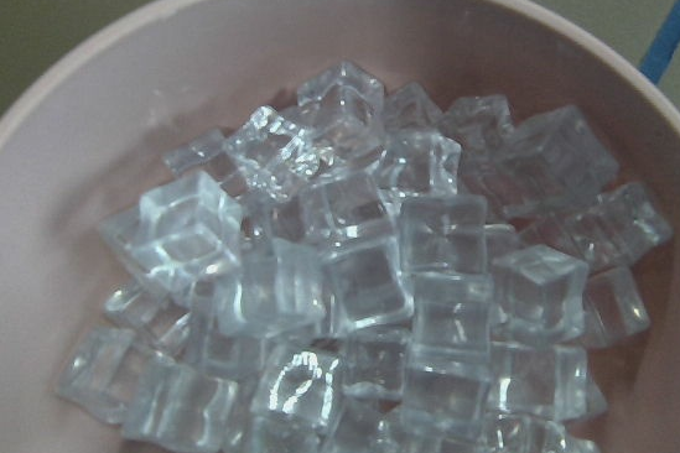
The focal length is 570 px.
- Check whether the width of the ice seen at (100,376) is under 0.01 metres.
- Nope
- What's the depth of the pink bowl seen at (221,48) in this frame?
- 0.146 metres
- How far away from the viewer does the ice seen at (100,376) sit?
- 0.169 metres
